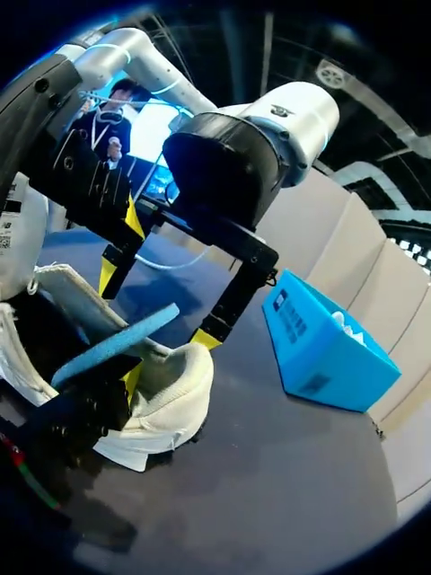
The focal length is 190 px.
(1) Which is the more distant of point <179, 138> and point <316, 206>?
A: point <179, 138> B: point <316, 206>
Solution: B
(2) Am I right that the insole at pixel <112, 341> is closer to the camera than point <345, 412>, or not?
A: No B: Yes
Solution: B
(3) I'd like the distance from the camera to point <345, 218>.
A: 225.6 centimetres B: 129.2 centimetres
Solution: B
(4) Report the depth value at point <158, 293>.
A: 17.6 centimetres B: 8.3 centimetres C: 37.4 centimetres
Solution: C
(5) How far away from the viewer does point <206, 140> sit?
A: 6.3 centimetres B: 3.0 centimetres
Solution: A
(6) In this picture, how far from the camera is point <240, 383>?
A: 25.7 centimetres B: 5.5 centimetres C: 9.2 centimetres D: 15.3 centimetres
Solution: A
